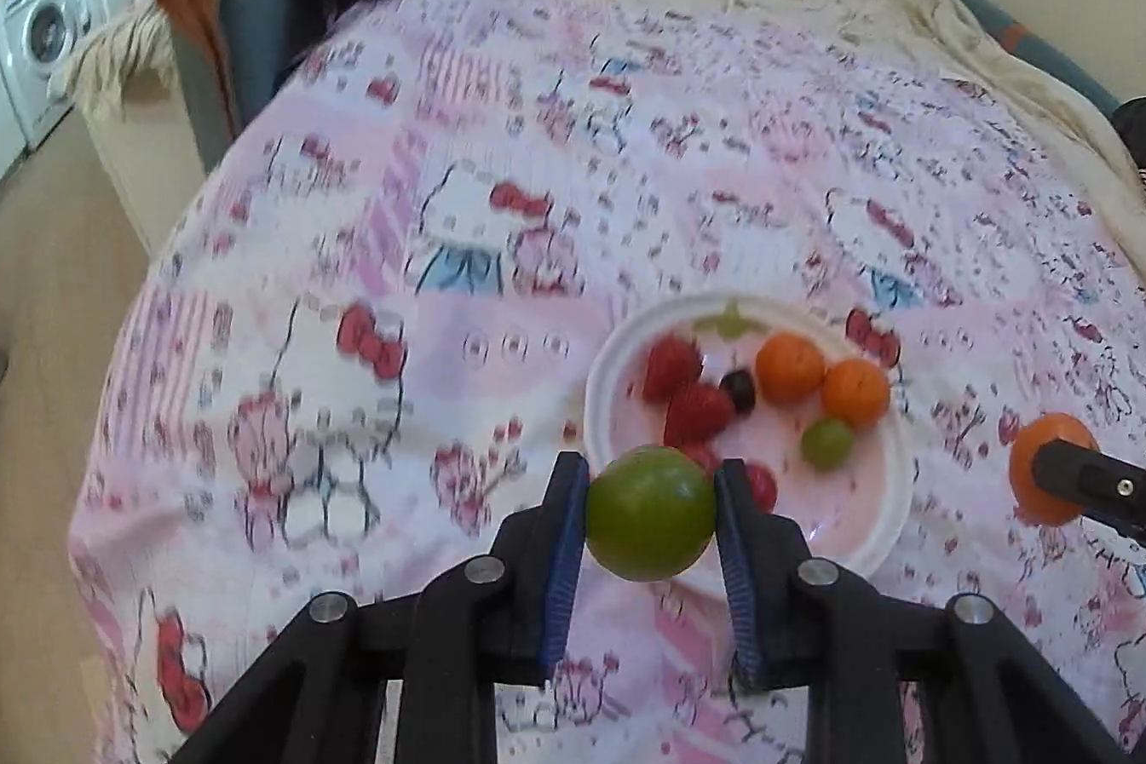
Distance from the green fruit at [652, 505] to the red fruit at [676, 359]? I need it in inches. My estimate is 7.3 in.
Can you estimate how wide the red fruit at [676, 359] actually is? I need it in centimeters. My estimate is 3.0 cm.
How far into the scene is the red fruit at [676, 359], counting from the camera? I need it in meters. 0.290 m.
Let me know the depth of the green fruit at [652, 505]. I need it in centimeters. Somewhere near 10.7 cm.
